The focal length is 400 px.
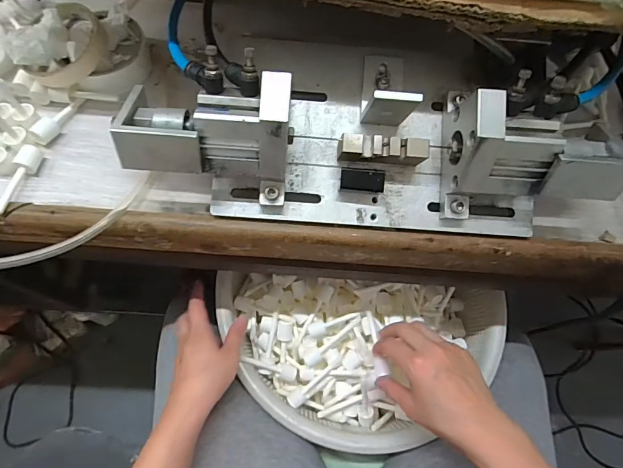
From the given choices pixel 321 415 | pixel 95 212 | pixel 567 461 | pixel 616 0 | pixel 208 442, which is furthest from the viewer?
pixel 567 461

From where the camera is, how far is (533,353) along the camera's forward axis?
1.860 feet

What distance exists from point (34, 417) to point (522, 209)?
1119 mm

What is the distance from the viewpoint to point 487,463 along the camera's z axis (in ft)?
1.130

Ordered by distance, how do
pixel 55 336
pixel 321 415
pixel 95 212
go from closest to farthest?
pixel 95 212 < pixel 321 415 < pixel 55 336

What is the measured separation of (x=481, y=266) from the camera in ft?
1.252

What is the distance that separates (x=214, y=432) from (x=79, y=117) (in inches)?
13.59

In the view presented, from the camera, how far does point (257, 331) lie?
0.510 meters

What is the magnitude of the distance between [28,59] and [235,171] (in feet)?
0.746

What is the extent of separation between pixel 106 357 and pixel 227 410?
26.59 inches

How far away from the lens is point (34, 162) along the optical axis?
1.151 ft

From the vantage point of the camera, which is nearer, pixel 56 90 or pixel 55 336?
pixel 56 90

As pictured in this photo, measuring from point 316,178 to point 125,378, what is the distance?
34.43 inches

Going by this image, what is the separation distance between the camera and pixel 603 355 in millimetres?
1060

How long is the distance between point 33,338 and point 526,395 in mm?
996

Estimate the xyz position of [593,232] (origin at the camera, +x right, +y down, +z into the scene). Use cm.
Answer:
(26.3, -0.3, 38.4)

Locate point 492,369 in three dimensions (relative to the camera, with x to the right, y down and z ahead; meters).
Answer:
(0.220, 0.163, 0.509)

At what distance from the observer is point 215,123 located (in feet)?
0.923

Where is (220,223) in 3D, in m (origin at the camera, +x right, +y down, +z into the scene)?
(-0.079, -0.010, 0.345)

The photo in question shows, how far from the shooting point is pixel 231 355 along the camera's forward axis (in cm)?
42.4

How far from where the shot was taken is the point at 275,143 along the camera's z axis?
0.948 ft

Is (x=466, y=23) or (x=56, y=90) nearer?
(x=466, y=23)

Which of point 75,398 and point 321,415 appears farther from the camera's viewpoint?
point 75,398
